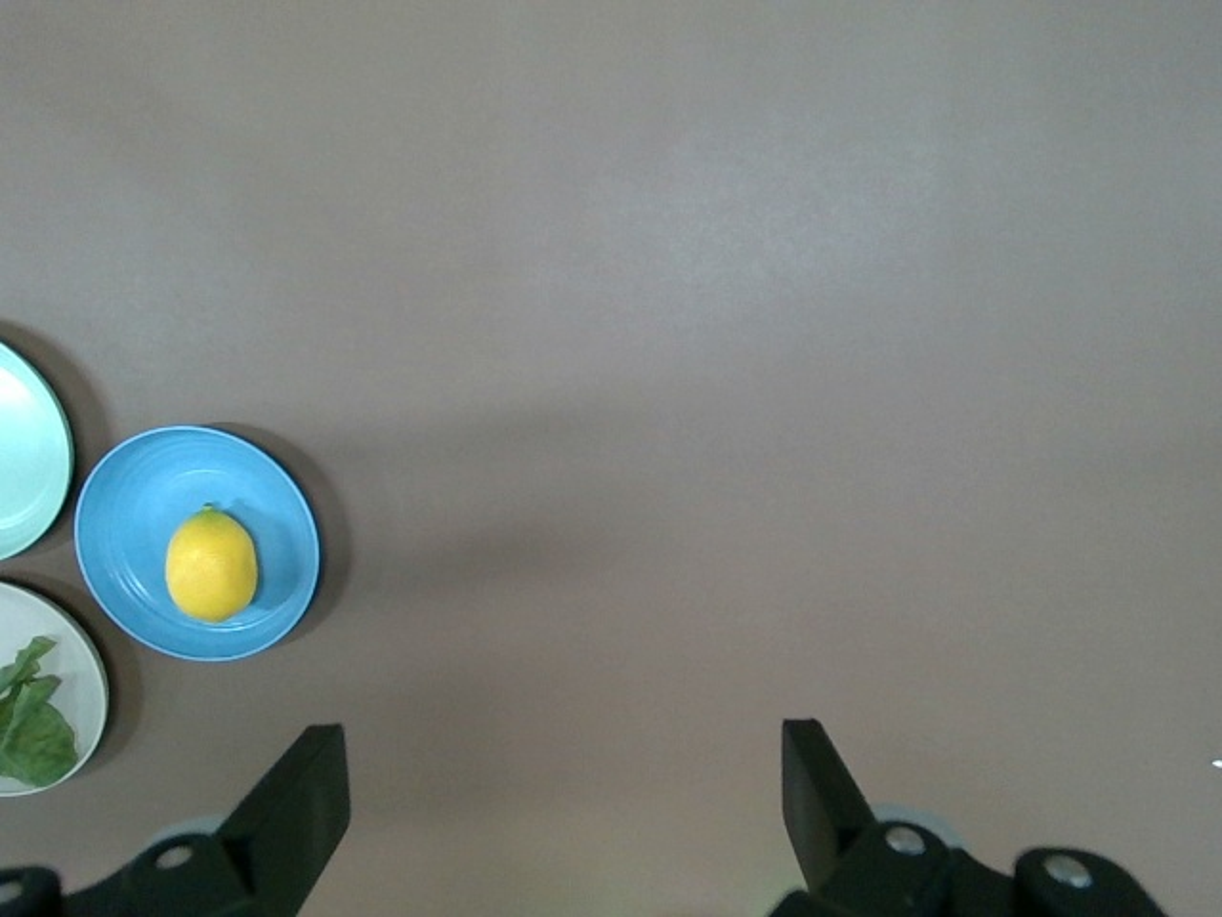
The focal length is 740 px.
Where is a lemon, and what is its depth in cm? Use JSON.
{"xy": [210, 558], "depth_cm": 56.0}
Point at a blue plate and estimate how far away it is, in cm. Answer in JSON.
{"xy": [155, 478], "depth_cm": 59.8}
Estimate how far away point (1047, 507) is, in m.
0.599
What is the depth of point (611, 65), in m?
0.541
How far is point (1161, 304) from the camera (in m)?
0.566
